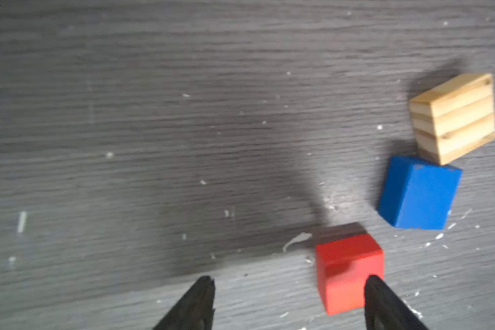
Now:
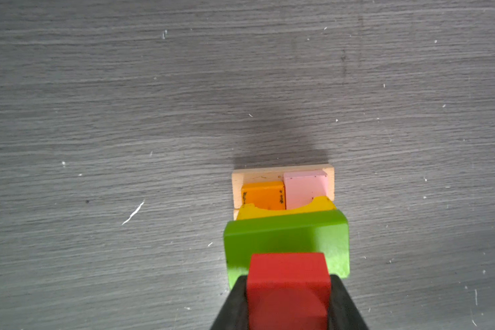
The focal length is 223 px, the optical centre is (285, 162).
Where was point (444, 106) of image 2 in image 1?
out of view
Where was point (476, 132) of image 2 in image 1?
out of view
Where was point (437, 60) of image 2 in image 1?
out of view
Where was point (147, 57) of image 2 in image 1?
out of view
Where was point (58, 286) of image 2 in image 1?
out of view
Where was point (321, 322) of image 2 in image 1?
moved
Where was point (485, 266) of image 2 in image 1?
out of view
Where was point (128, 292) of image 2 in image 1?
out of view
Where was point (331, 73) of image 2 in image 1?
out of view
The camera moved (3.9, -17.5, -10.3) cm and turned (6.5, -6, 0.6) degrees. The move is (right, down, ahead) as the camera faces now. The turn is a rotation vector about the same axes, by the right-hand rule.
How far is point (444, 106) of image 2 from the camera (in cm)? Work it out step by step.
Match in image 1: out of view, so can't triangulate
Depth ≈ 18.1 cm
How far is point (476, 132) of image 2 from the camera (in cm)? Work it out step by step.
Match in image 1: out of view, so can't triangulate
Depth ≈ 18.7 cm
